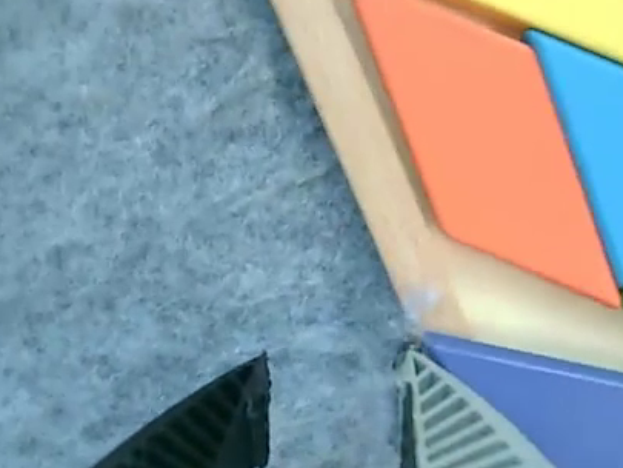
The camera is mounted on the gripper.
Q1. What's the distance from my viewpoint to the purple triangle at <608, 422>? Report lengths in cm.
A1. Approx. 12.9 cm.

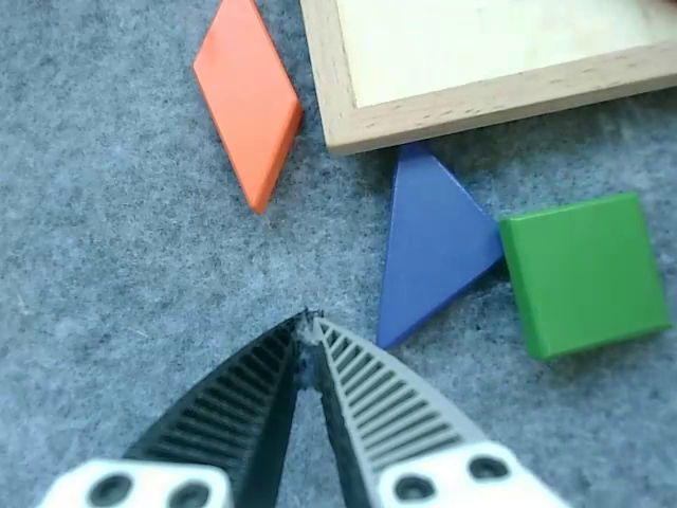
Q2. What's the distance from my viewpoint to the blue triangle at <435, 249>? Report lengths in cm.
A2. Approx. 12.5 cm.

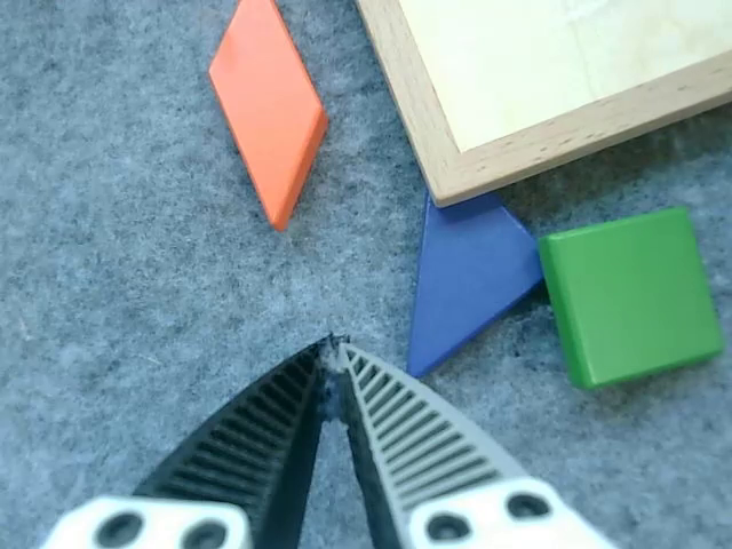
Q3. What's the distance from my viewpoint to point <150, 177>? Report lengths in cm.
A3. Approx. 15.5 cm.

